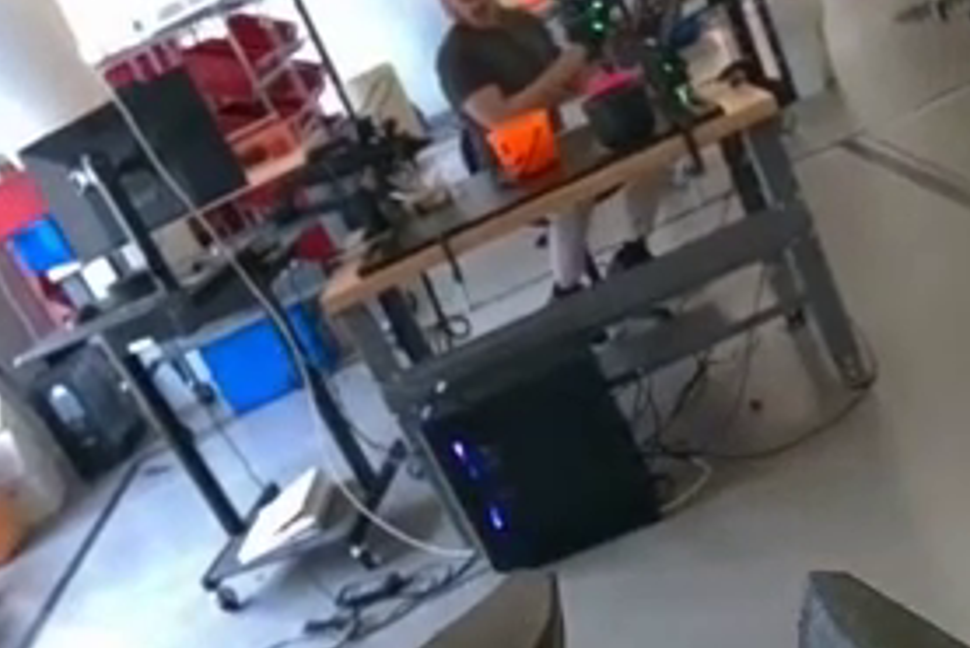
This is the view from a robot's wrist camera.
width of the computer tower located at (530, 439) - 0.48 metres
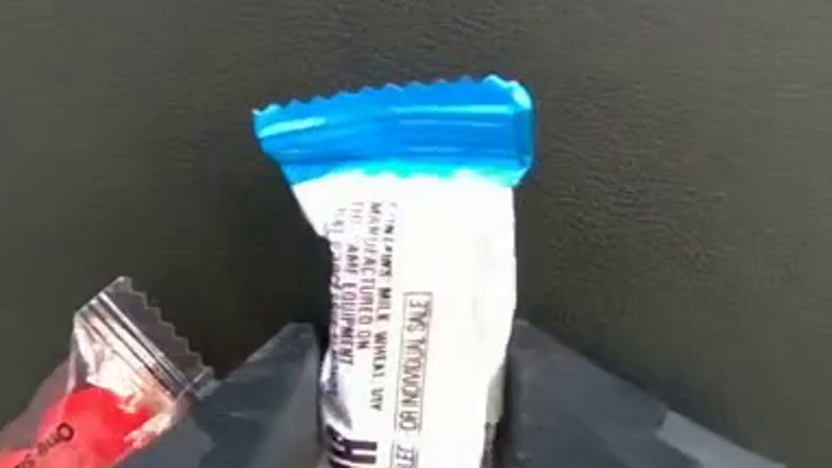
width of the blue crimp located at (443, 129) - 0.01 metres
